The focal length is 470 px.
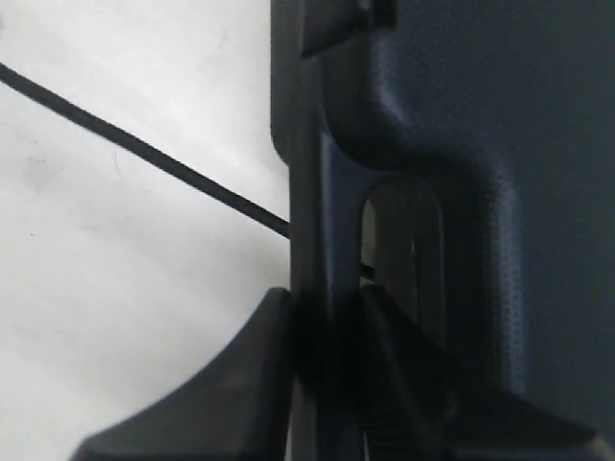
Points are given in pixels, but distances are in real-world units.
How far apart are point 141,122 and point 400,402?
0.195 metres

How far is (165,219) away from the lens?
0.223m

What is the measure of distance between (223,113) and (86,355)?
12.9 cm

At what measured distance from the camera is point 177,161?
22.5cm

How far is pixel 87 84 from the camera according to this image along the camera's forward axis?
0.222 meters

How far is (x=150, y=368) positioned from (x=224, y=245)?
2.59 inches

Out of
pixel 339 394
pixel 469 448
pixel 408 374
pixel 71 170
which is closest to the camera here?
pixel 469 448

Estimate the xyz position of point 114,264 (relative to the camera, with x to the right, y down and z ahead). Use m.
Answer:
(-0.088, 0.024, 0.220)

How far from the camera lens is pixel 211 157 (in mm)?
227

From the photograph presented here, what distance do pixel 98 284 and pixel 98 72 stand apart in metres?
0.099

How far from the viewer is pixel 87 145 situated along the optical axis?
22.1 cm

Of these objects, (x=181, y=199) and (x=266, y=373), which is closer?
(x=266, y=373)

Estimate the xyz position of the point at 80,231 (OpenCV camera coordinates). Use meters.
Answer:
(-0.104, 0.009, 0.219)

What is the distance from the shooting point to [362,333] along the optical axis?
0.090 meters

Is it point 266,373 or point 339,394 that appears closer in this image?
point 266,373

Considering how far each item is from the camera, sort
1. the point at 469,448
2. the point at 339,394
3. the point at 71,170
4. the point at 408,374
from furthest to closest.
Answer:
1. the point at 71,170
2. the point at 339,394
3. the point at 408,374
4. the point at 469,448

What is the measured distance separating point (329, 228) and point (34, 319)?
0.175m

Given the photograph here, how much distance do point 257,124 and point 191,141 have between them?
3.2cm

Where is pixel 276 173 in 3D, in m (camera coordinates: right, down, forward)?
(-0.015, -0.019, 0.232)

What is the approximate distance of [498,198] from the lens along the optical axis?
108 millimetres

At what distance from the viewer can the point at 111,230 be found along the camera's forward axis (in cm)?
22.0

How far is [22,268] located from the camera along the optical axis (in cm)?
21.6

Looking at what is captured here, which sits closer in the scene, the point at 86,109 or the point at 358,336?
the point at 358,336
